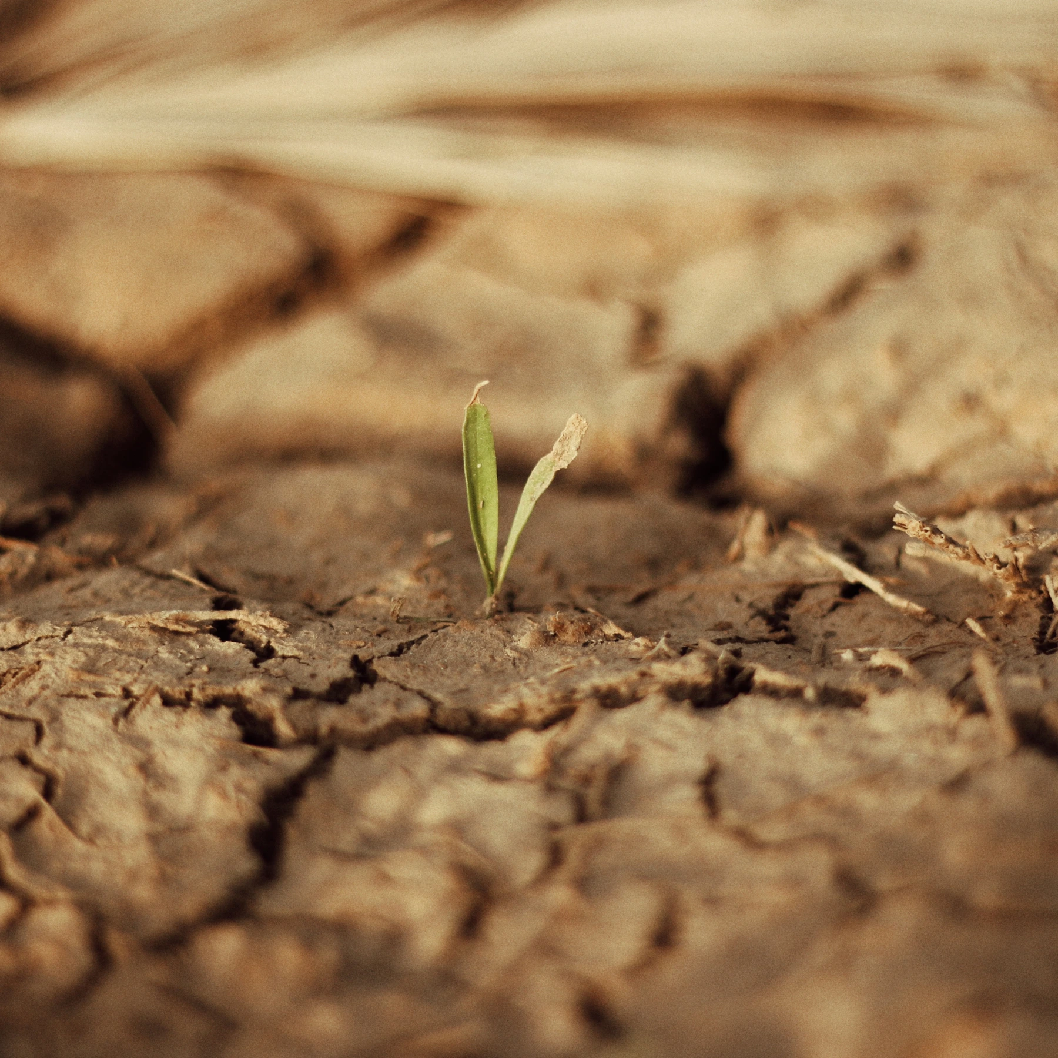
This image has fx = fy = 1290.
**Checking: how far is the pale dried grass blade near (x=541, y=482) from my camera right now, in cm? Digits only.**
18

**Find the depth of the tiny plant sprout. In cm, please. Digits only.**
18

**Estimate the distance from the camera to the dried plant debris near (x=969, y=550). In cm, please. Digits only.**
17

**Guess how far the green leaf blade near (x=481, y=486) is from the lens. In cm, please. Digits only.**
18

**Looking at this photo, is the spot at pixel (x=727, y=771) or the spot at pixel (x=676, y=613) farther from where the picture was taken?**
spot at pixel (x=676, y=613)

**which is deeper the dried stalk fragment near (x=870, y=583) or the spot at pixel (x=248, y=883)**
dried stalk fragment near (x=870, y=583)

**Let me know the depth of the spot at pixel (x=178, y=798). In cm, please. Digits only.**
15

